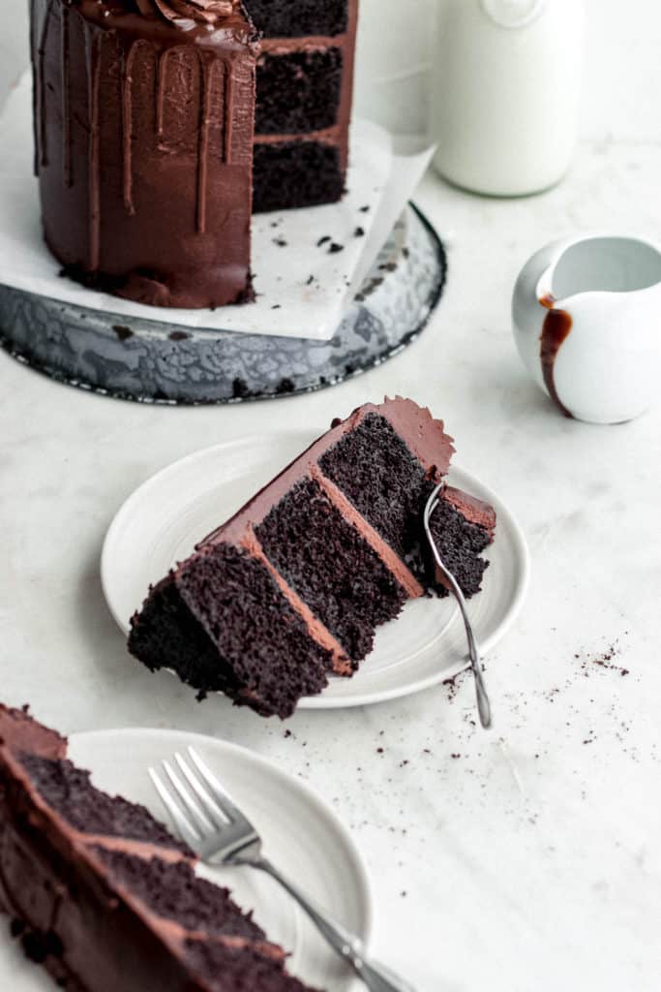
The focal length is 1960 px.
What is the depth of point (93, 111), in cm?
91.1
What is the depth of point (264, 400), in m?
0.96
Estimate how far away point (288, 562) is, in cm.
79.4
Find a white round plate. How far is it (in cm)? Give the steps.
Pixel: (229, 488)
Edge pixels: (125, 506), (505, 628)
Apparent span = sqrt((505 - 125)**2 + (628 - 506)**2) = 399 px
Actual span ~ 16.8 cm
Distance from the camera = focal length * actual span / apparent span = 1960 * 16.8 / 399 = 82.5 cm
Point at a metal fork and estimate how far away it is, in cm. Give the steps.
Pixel: (462, 607)
Edge pixels: (432, 492), (490, 727)
Apparent span = sqrt((490 - 432)**2 + (727 - 492)**2) = 242 px
Actual span ~ 9.5 cm
Distance from the camera = focal length * actual span / apparent span = 1960 * 9.5 / 242 = 76.9 cm
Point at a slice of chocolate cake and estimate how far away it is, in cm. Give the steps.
Pixel: (316, 565)
Edge pixels: (153, 668), (453, 449)
Apparent span = sqrt((453 - 153)**2 + (668 - 449)**2) = 371 px
Actual span ~ 15.2 cm
Distance from the camera = focal length * actual span / apparent span = 1960 * 15.2 / 371 = 80.3 cm
